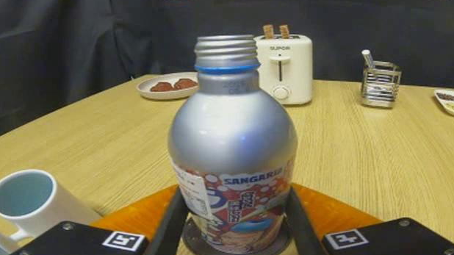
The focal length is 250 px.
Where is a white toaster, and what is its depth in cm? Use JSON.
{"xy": [284, 67], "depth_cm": 42.1}
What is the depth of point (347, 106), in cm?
42.7
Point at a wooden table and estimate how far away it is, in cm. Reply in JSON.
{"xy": [413, 162], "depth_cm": 22.1}
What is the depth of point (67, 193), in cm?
13.2
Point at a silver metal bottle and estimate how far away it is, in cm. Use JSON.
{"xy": [231, 139], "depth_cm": 8.0}
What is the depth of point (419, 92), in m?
0.465
